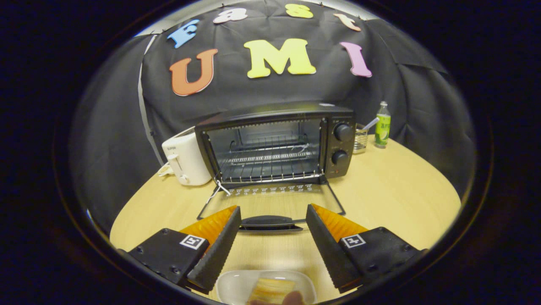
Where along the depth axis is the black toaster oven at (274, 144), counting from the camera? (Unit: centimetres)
44.2
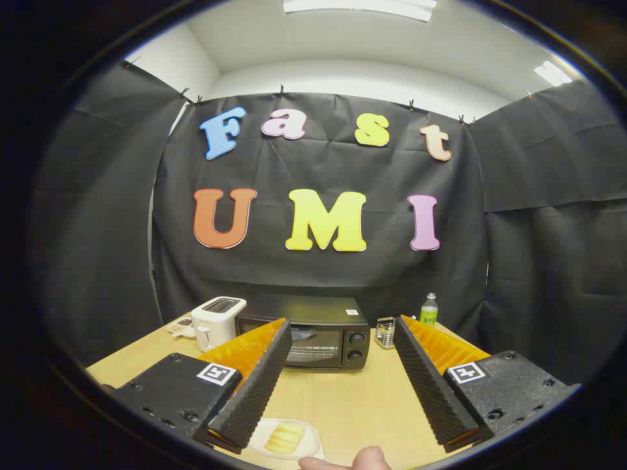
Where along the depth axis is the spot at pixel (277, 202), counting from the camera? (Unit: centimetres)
91.2
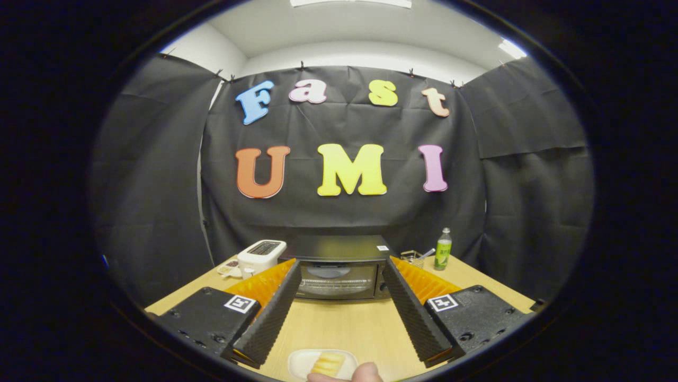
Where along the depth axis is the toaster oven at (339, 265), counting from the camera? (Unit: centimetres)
39.6
